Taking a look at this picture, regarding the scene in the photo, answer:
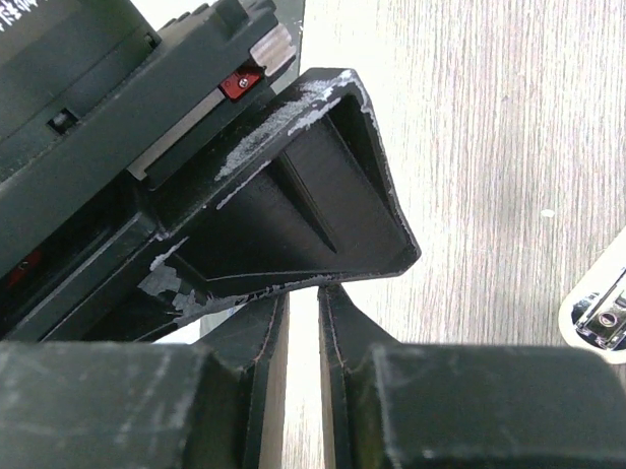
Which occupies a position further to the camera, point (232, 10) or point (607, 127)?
point (607, 127)

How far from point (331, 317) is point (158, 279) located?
42 millimetres

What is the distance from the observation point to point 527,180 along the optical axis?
0.708 ft

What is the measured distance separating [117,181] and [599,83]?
8.90 inches

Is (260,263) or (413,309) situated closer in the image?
(260,263)

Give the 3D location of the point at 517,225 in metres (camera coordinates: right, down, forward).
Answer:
(0.112, -0.005, 0.218)

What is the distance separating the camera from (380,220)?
12.3 centimetres

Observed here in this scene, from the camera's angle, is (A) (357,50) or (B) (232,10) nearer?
(B) (232,10)

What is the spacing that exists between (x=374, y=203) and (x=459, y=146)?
14.8 centimetres

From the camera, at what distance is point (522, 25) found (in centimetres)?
22.2

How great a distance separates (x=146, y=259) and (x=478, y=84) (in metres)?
0.226

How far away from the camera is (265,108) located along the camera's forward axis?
97 mm

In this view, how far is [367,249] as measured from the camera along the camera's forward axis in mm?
126

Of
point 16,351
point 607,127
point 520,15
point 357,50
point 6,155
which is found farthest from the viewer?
point 357,50

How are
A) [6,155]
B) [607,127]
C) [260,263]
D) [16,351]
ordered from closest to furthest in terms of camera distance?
[16,351]
[6,155]
[260,263]
[607,127]

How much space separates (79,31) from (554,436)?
0.090 metres

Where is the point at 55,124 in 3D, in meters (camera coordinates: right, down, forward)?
(-0.047, -0.020, 0.072)

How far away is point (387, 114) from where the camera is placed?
10.84 inches

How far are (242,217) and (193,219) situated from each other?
20 millimetres

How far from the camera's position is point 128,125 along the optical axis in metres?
0.071

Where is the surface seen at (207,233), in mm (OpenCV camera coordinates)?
(-26, 0, 97)

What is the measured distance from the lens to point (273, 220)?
0.344ft

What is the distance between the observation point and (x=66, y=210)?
0.072 meters
